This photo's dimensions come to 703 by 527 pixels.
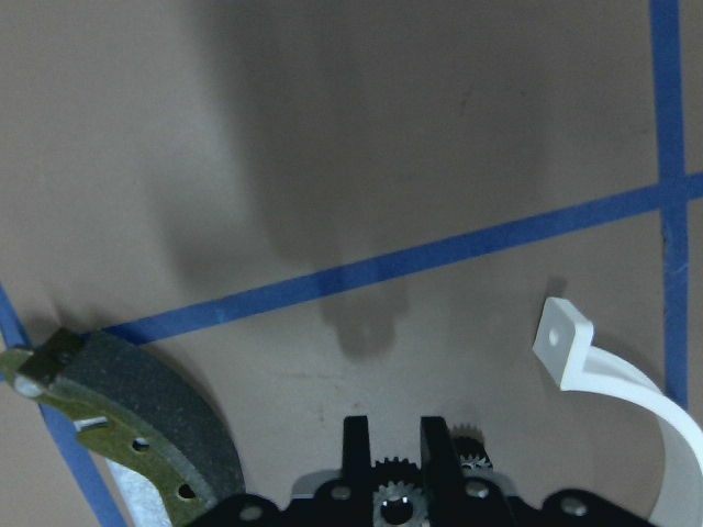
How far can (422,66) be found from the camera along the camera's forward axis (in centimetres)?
16.3

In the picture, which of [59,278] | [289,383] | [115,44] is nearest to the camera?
[115,44]

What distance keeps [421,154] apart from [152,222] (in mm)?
93

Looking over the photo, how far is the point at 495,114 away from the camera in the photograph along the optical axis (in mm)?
170

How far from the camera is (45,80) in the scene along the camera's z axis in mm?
154

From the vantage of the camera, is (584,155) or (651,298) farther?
(651,298)

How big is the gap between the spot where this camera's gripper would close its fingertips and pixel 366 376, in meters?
0.042

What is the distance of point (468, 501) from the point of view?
10.9 centimetres

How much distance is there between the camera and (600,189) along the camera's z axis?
18.3 cm

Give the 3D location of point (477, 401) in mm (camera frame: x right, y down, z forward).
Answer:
(50, 55, 207)

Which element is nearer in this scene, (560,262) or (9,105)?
(9,105)

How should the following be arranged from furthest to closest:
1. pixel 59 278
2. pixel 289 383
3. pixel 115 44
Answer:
pixel 289 383
pixel 59 278
pixel 115 44

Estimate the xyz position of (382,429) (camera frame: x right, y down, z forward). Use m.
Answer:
(0.012, 0.067, 0.208)

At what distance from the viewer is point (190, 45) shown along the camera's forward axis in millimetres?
155

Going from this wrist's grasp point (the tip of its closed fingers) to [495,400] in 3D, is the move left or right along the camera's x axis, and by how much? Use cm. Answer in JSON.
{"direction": "right", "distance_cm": 4.5}

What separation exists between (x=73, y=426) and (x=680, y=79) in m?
0.252

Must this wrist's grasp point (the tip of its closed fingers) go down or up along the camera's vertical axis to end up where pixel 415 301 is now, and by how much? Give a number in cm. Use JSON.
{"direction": "up", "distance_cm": 4.4}

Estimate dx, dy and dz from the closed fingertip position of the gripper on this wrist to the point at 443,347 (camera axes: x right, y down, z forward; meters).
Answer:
(0.022, -0.026, 0.037)

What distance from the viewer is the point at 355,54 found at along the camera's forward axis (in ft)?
0.525

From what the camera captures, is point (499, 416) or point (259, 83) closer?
point (259, 83)

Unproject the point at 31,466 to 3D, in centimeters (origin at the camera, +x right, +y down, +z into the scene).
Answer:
(-12.6, 7.8, 19.7)

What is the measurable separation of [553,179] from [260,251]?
0.348ft

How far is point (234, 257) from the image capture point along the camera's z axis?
0.178 m

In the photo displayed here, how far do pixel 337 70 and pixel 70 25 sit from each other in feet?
0.262

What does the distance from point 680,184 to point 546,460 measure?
0.125 m

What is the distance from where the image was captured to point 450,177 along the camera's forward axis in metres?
0.176

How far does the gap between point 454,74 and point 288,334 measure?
107 mm
